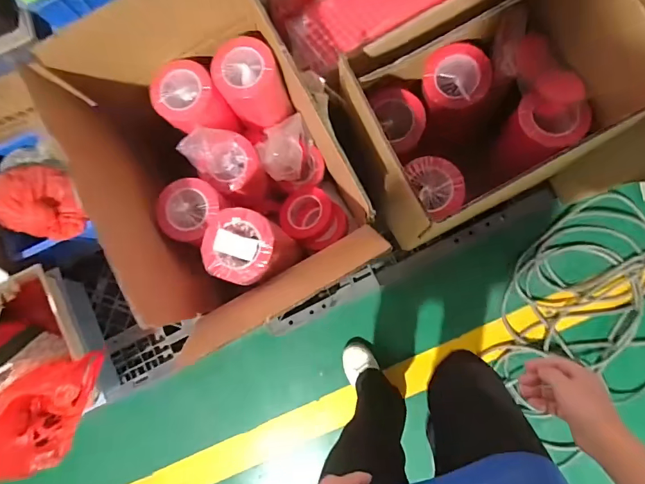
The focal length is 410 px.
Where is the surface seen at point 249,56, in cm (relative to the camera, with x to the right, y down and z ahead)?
(-13.5, -34.5, 76.7)

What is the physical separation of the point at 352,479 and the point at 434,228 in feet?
2.358

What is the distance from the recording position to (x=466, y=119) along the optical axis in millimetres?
874

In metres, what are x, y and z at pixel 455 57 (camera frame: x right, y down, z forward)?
(0.241, -0.334, 0.746)

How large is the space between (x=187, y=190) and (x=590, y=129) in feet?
2.451

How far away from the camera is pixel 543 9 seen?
0.691 m

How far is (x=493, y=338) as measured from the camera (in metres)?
1.122

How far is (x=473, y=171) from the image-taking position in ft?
3.034

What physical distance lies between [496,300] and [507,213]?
0.796 ft

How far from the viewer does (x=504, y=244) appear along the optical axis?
3.556 ft

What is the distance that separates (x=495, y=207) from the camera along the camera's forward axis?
1013mm

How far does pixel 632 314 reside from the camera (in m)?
1.064

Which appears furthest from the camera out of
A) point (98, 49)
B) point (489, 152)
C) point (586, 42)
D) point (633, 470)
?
point (489, 152)

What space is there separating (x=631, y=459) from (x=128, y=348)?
1.099 m

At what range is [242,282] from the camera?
685mm

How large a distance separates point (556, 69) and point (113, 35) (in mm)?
802

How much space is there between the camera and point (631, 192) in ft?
3.612

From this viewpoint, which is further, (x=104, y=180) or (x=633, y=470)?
(x=104, y=180)

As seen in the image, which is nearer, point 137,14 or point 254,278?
point 254,278

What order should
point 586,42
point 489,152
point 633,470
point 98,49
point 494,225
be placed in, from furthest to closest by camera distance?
point 494,225 > point 489,152 > point 98,49 > point 586,42 > point 633,470

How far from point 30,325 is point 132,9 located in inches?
29.29

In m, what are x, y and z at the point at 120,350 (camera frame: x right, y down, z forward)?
(-0.542, 0.292, 1.105)

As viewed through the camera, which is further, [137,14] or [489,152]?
[489,152]
